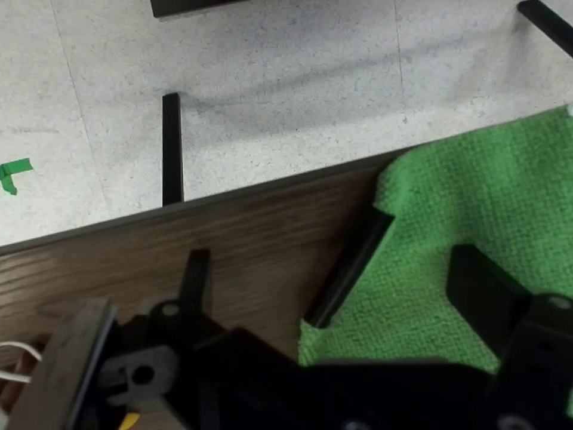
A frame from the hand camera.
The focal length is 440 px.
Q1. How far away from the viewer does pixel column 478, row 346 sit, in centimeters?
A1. 16.4 cm.

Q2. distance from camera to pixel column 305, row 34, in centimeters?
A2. 86.1 cm.

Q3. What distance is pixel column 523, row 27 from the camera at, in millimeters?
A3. 872 mm.

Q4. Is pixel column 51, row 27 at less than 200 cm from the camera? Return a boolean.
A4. True

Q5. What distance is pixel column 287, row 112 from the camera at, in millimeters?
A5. 902 mm.

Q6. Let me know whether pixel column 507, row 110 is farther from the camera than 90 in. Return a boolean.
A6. False

